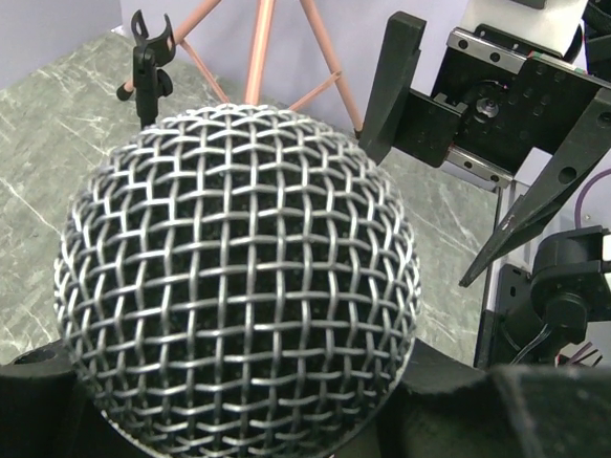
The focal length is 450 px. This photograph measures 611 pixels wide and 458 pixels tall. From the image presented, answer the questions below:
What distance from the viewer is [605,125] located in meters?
0.238

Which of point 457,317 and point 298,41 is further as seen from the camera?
point 298,41

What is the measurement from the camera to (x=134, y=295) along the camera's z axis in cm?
5.9

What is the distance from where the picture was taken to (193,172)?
2.48 inches

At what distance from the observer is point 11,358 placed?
39.3 cm

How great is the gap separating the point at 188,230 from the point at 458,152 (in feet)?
0.965

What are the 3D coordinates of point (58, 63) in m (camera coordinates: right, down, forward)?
(-0.383, -0.256, 0.672)

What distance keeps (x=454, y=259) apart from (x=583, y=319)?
0.615 ft

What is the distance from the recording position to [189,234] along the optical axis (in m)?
0.060

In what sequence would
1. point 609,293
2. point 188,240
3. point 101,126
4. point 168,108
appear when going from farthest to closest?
point 168,108 → point 101,126 → point 609,293 → point 188,240

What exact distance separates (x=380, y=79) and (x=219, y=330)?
259 millimetres

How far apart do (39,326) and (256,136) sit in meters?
0.439

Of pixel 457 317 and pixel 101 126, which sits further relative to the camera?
pixel 101 126

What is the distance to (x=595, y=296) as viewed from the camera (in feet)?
1.376

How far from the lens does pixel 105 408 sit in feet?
0.104

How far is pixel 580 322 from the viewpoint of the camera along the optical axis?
427mm

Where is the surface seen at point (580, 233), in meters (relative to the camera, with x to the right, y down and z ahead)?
(0.264, 0.004, 0.449)

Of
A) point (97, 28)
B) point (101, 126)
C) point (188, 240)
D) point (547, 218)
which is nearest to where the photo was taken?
point (188, 240)

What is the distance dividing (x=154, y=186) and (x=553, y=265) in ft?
1.508

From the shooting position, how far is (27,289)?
0.435 m

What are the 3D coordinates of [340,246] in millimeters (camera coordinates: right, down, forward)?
(5, 2, 63)

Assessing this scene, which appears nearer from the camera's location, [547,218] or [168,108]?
[547,218]
